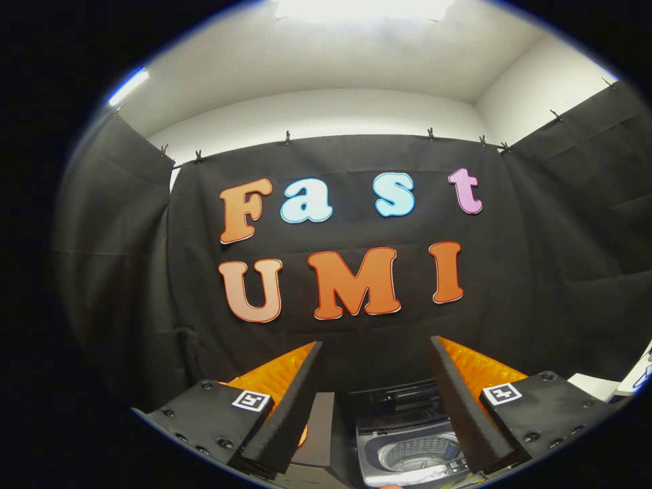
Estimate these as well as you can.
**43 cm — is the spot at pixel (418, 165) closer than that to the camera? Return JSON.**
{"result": false}

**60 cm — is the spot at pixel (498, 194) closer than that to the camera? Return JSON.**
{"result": false}

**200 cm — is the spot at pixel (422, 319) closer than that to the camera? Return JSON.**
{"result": true}

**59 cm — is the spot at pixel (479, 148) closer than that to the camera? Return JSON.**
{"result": false}

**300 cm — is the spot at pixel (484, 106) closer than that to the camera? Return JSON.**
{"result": true}

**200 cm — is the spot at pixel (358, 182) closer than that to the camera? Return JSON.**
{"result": true}

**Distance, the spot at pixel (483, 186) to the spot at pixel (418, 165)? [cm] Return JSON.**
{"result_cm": 41.0}

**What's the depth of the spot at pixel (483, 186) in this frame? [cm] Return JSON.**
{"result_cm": 97.8}

